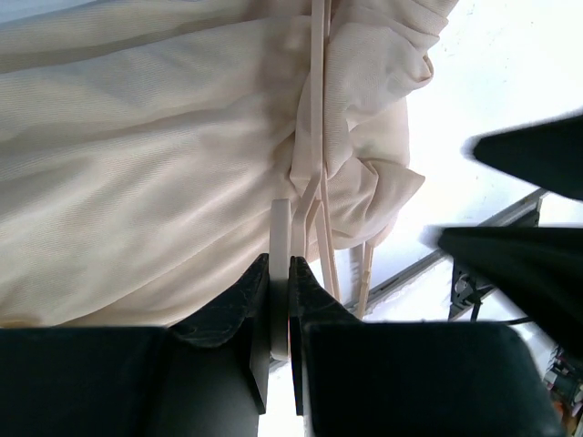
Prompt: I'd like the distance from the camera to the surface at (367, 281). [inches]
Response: The depth is 15.0 in.

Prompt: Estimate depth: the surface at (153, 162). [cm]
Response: 21.2 cm, roughly.

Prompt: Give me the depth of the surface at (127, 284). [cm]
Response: Approximately 22.6 cm.

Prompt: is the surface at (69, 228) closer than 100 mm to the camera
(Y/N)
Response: N.

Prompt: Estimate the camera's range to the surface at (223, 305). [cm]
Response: Depth: 9.0 cm.

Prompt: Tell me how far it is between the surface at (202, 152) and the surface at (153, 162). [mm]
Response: roughly 31 mm

